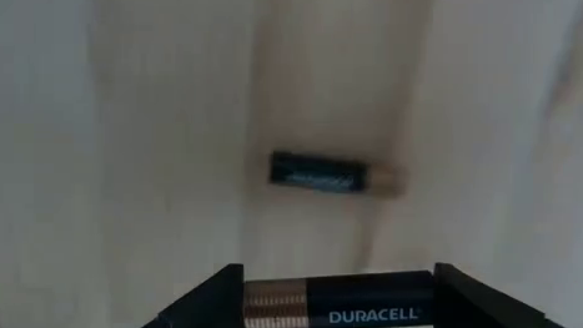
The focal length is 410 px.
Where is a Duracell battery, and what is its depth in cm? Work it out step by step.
Position in the image: (363, 301)
Edges: (244, 308), (432, 297)
Span in pixels = √((432 − 244)² + (308 − 297)²) = 188 px
Actual span ≈ 4.3 cm
Distance = focal length × actual span / span in pixels = 410 × 4.3 / 188 = 9.4 cm
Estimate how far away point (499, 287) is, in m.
0.152
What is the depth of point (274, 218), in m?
0.138
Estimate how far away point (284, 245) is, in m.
0.142
